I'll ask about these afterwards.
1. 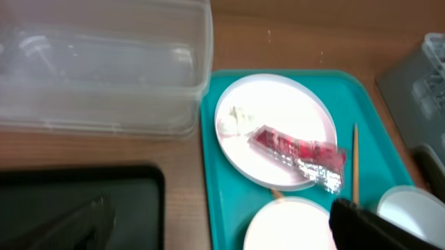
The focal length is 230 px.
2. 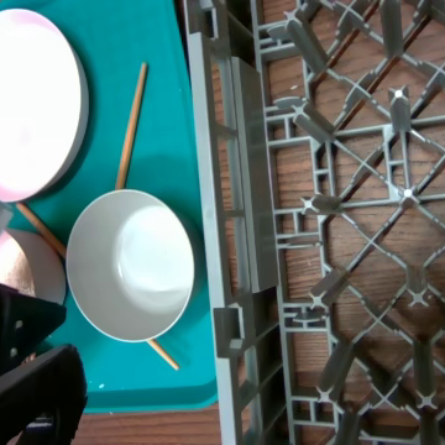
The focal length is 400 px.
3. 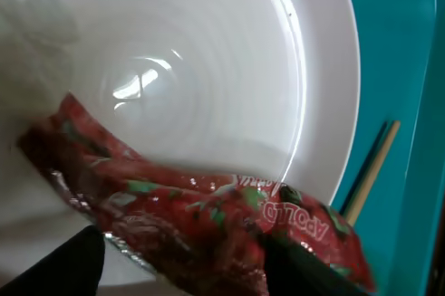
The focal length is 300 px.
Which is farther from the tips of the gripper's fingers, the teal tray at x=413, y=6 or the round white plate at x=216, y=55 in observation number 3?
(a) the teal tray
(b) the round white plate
a
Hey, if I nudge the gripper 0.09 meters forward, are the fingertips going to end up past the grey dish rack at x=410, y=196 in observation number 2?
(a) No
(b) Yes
a
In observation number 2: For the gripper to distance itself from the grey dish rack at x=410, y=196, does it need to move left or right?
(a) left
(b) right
a
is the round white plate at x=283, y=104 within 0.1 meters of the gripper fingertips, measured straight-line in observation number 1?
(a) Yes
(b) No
b
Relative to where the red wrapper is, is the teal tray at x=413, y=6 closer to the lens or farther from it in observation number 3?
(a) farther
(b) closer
a
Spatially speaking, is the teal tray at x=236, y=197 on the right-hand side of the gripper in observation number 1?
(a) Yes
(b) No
a
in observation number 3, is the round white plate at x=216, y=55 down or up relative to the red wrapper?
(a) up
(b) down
a
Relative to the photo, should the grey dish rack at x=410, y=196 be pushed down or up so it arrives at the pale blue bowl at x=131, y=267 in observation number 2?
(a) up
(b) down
b
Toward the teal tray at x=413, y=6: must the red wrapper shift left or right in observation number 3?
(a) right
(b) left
a
